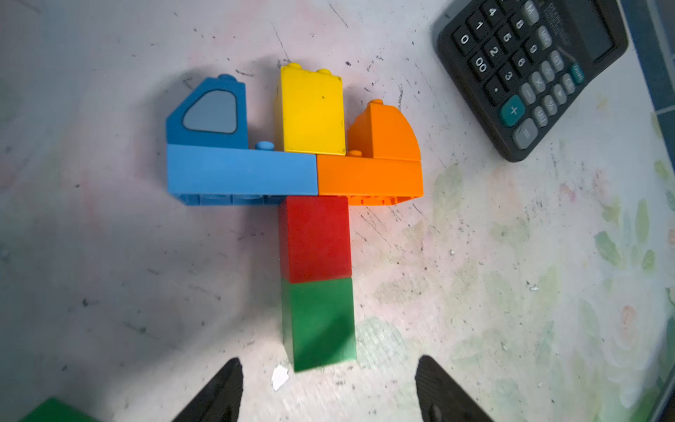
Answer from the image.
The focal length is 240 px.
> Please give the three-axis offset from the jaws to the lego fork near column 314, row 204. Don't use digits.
left: zero inches, then up: two inches, then forward: two inches
